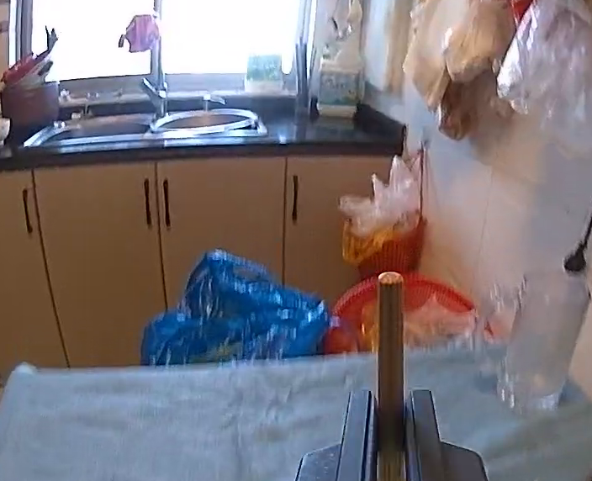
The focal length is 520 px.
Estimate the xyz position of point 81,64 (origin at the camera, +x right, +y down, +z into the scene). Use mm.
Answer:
(-846, -674, 1801)

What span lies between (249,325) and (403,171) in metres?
0.605

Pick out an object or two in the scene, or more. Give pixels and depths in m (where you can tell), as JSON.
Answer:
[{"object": "single thin wooden chopstick", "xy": [392, 385]}, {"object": "pale blue-grey towel", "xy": [144, 452], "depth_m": 0.470}]

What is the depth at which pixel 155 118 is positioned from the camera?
167.0cm

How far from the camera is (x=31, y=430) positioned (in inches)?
18.90

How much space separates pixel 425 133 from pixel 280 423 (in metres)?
1.003

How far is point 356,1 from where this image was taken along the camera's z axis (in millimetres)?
1675

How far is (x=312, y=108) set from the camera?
72.87 inches

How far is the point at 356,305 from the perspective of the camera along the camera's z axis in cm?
101.6

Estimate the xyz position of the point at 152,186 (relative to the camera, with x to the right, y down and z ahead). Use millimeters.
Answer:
(-403, -152, 1406)

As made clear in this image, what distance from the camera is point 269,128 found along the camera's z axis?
5.200 feet

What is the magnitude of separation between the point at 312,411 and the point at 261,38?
5.458 feet

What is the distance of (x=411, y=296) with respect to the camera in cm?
104.9

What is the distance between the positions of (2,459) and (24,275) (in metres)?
1.127

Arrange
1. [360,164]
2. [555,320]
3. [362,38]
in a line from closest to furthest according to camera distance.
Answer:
[555,320] → [360,164] → [362,38]

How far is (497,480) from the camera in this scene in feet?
1.437

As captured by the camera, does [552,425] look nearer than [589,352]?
Yes

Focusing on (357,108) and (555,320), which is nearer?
(555,320)
